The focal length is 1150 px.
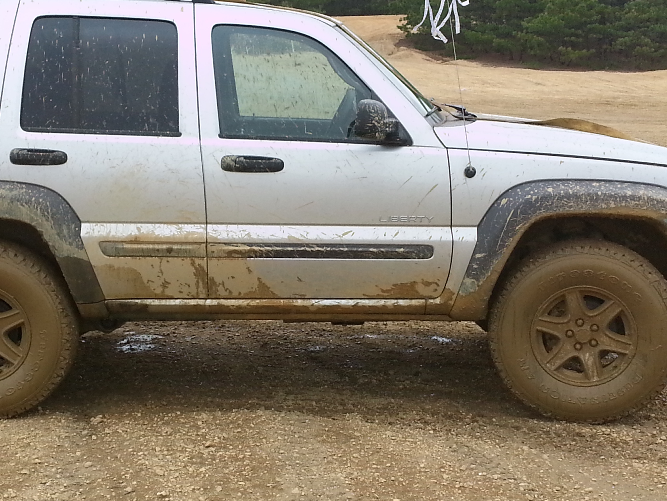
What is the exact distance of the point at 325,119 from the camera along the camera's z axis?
5.49 m

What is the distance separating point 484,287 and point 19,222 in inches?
88.0

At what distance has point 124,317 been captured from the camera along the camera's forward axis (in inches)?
221

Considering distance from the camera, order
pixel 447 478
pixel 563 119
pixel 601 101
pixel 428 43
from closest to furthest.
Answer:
pixel 447 478, pixel 563 119, pixel 601 101, pixel 428 43

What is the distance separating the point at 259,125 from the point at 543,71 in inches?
1082

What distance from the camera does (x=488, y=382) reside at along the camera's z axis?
6.37 meters

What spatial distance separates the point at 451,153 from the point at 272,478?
1743 millimetres

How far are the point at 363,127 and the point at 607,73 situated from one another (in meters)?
27.5

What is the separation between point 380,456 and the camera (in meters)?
5.11

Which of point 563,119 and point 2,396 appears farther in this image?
point 563,119

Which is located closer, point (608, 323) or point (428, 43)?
point (608, 323)

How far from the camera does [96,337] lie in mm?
7153

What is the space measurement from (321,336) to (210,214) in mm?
2100

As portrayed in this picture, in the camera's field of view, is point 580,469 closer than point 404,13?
Yes

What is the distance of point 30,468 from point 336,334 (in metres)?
2.81

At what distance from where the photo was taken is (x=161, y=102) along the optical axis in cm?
542

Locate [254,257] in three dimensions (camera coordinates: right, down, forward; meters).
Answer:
(-0.37, 0.04, 5.44)

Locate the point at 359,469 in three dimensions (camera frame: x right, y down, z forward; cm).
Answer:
(11, 94, 496)

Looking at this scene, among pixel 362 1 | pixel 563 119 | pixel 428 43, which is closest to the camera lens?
pixel 563 119

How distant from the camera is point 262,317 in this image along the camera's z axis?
5.55m

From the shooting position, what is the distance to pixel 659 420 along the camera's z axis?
19.0 feet

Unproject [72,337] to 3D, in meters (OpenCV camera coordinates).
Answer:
(-1.25, 0.42, 5.47)

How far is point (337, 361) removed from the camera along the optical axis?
673 cm
